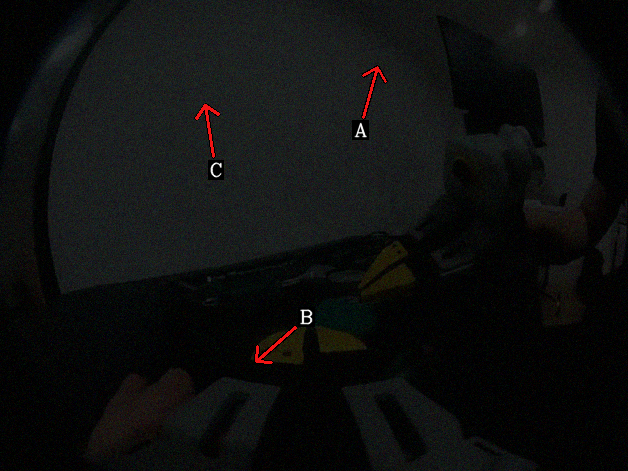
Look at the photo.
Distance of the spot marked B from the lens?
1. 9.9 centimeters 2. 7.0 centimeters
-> 2. 7.0 centimeters
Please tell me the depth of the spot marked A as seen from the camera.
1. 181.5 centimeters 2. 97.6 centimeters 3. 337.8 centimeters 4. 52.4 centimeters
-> 2. 97.6 centimeters
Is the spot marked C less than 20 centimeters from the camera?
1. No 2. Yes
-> 1. No
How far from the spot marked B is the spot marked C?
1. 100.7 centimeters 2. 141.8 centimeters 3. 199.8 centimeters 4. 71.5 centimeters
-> 4. 71.5 centimeters
